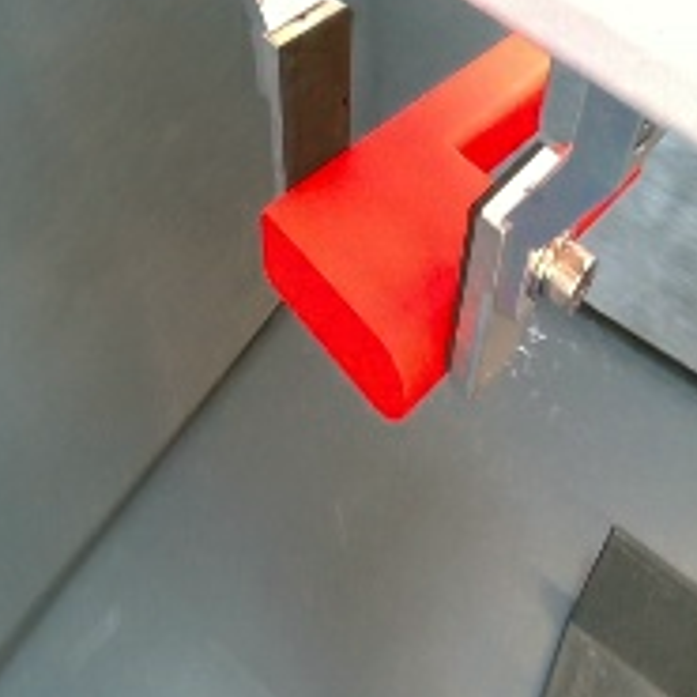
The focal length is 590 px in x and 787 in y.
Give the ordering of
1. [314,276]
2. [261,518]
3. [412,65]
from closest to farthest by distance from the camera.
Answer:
1. [314,276]
2. [261,518]
3. [412,65]

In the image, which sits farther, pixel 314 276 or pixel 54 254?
pixel 54 254

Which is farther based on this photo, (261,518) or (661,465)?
(661,465)

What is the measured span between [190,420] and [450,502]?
0.478 ft

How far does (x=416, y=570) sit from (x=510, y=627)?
1.94 inches

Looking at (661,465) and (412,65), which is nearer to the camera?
(661,465)

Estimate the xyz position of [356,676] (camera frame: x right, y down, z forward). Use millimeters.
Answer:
(3, 114, 266)

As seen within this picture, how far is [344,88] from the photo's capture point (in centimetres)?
15.7

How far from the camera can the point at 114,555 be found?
0.943 feet

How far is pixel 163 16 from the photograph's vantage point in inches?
12.38

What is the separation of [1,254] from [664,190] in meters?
0.356

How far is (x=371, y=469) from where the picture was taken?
1.042 ft

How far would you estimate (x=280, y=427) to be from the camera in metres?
0.326

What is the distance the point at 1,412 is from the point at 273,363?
0.141 m

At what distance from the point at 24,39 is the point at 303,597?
0.232m

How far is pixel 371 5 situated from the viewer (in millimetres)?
413

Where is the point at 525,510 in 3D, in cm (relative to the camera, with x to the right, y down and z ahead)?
(9.4, 6.5, 31.0)

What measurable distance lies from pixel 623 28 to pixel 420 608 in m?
0.248

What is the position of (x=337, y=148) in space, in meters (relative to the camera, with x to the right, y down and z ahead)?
(-0.003, -0.041, 0.166)

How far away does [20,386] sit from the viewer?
26.5 centimetres

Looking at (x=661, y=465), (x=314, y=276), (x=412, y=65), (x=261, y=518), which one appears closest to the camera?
(x=314, y=276)

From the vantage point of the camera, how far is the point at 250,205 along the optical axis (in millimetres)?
346

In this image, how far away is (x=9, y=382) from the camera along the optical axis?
10.32 inches
